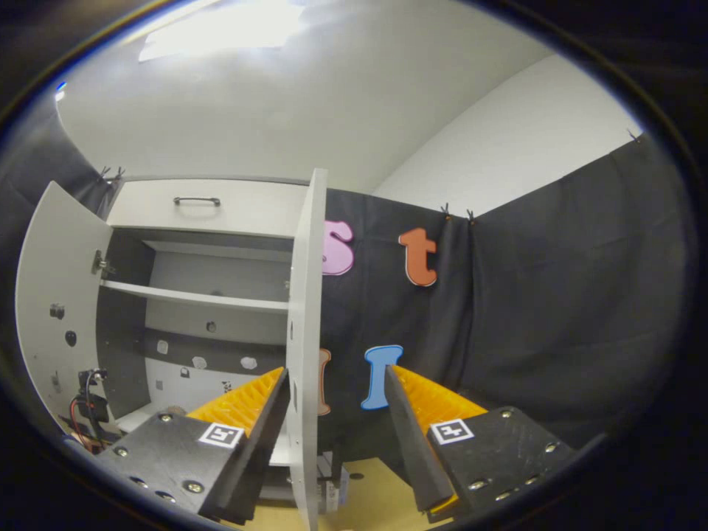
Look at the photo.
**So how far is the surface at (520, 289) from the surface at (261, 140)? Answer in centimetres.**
239.3 centimetres

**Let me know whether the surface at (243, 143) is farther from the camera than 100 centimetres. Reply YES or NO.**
YES

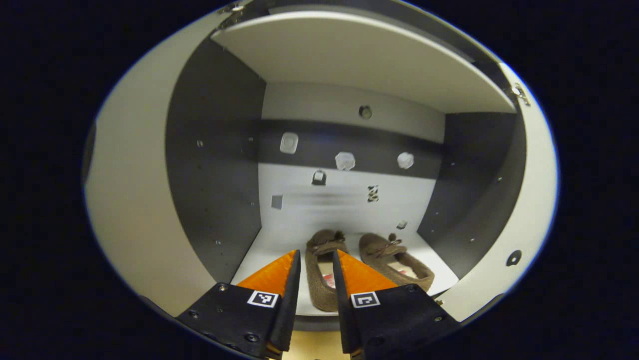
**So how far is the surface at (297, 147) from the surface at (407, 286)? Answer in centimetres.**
34.1 centimetres

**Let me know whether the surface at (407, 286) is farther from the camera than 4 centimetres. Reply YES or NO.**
YES

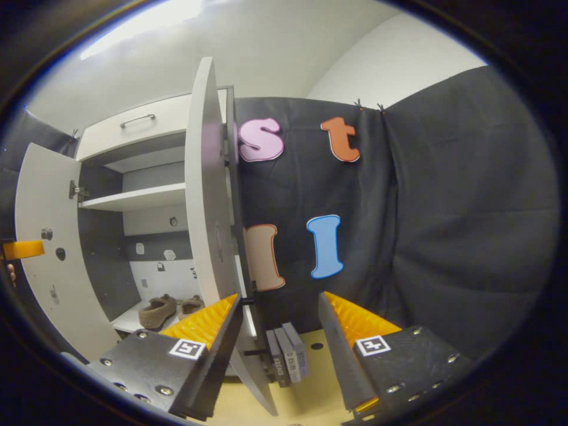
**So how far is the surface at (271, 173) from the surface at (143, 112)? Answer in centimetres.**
50.8 centimetres

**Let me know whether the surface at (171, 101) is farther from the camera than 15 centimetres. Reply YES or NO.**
YES

